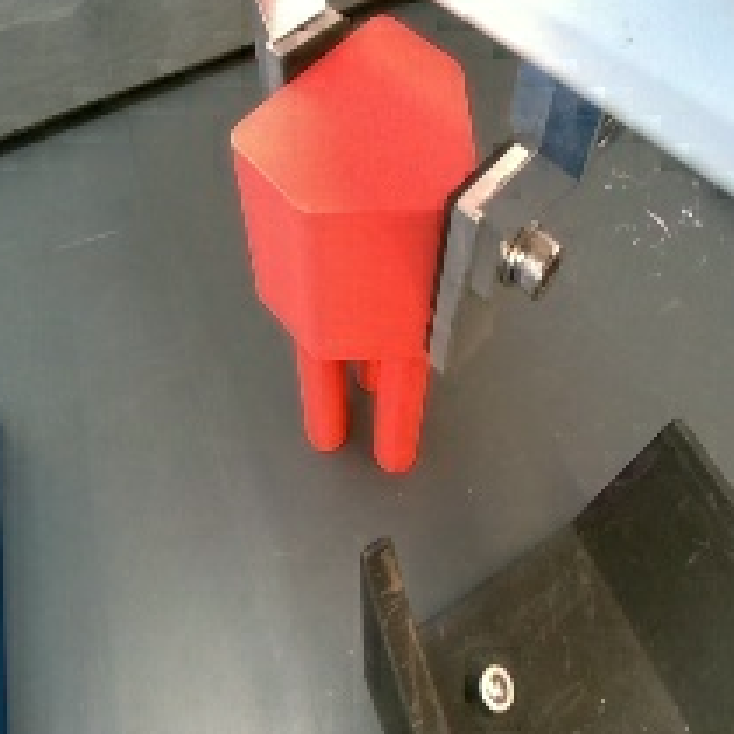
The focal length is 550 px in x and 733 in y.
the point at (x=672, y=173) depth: 10.5 in
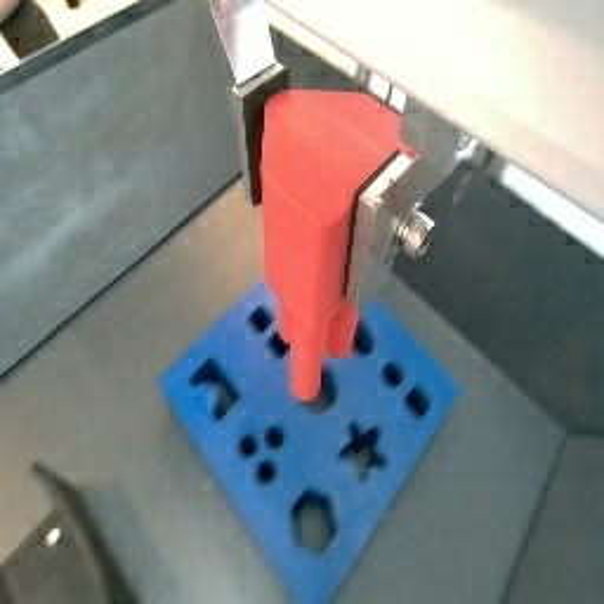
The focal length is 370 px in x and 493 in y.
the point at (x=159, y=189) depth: 20.8 in
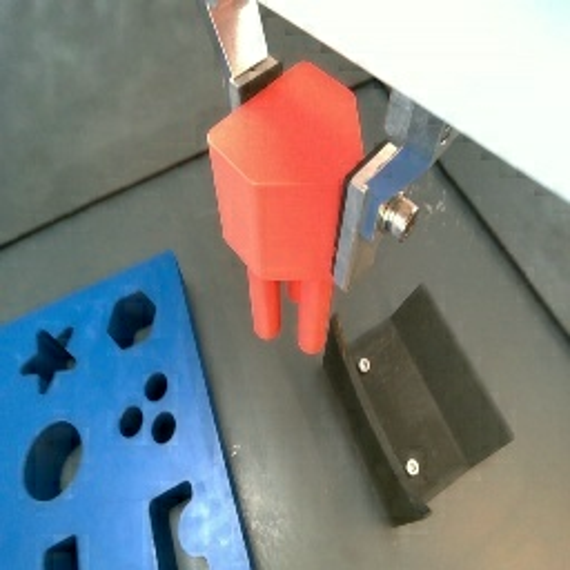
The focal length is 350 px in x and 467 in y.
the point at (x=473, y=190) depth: 15.7 in
